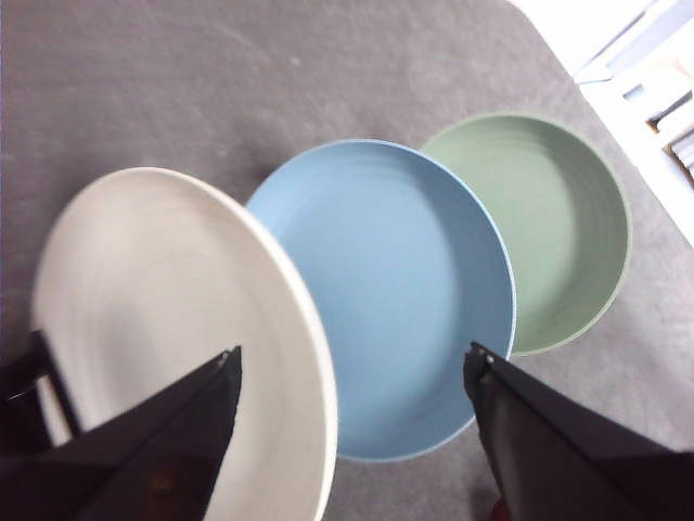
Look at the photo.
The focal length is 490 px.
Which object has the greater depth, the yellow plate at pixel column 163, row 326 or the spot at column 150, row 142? the spot at column 150, row 142
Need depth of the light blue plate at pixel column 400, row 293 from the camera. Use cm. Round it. 32 cm
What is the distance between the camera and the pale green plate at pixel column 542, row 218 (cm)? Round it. 41 cm
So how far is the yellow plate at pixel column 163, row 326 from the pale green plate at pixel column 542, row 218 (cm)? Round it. 30 cm
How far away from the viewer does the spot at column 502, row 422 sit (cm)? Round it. 11 cm
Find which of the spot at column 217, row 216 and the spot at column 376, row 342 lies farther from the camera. the spot at column 376, row 342
